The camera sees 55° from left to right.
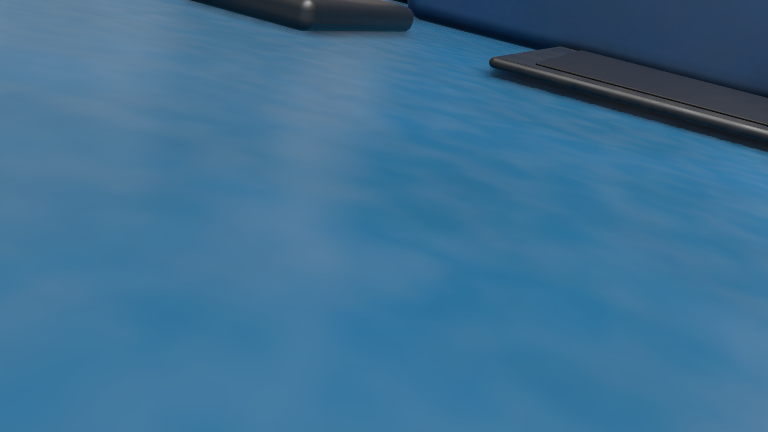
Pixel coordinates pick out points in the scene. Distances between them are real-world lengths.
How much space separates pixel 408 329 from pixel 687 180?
0.471 metres

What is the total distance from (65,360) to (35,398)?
0.056ft

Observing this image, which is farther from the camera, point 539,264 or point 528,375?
point 539,264

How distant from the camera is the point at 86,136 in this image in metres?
0.359

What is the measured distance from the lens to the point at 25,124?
35.5 cm

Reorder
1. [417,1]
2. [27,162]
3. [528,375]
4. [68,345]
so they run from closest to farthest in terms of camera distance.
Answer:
[68,345], [528,375], [27,162], [417,1]

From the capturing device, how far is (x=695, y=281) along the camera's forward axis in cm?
36.6

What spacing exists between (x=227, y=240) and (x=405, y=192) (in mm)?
139

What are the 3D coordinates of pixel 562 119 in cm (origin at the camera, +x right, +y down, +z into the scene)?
(19.9, -10.7, 81.5)

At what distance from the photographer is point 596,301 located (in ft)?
1.011

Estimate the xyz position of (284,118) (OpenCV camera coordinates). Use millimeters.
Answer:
(-68, -66, 498)

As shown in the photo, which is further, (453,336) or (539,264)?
(539,264)

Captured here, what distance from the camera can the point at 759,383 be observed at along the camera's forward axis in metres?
0.268

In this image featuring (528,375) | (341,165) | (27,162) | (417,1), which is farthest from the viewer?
(417,1)

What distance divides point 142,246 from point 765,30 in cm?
188.2

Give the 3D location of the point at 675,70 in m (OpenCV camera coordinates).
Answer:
(0.741, -0.370, 1.864)

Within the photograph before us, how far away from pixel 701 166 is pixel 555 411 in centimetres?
58.6

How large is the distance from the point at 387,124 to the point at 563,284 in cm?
27.2

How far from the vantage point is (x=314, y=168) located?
39.9 centimetres

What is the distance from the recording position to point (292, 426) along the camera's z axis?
0.180m

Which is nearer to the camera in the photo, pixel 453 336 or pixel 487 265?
pixel 453 336

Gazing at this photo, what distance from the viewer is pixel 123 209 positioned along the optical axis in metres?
0.283

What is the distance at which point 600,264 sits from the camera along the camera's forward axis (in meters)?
0.357
